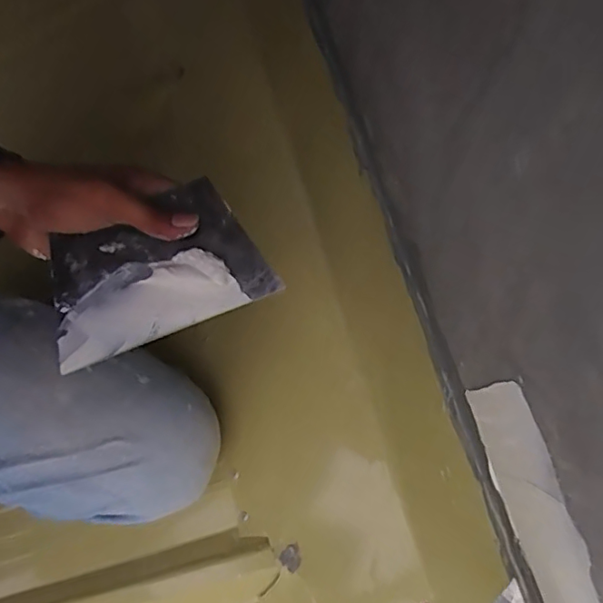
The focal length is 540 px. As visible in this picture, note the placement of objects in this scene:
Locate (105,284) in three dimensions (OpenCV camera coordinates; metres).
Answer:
(-0.131, -0.011, 0.362)

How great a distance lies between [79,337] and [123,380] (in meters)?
0.10

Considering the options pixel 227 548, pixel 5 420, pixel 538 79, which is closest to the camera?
pixel 538 79

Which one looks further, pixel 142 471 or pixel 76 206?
pixel 142 471

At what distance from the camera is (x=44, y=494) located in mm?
425

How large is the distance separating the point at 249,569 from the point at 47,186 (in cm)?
35.5

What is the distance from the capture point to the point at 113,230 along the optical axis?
371 millimetres

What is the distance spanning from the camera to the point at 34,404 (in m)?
0.41

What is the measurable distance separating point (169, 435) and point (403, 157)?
0.28m

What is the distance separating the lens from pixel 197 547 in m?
0.51

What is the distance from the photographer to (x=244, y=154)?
25.85 inches

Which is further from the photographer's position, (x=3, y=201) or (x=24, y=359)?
(x=24, y=359)

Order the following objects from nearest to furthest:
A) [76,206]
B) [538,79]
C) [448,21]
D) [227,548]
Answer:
1. [538,79]
2. [448,21]
3. [76,206]
4. [227,548]

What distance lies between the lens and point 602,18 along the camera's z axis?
0.492ft

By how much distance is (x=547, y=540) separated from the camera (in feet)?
0.85

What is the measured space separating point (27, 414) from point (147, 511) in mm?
127

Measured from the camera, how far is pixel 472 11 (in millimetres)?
207

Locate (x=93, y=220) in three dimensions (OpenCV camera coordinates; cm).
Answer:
(-13.6, -5.3, 35.2)

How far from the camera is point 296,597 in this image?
45.3cm

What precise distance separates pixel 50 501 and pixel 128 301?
195 mm

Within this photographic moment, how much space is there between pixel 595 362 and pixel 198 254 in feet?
0.81

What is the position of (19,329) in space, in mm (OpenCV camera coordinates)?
(-228, 22, 436)

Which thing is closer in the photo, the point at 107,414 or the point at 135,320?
the point at 135,320
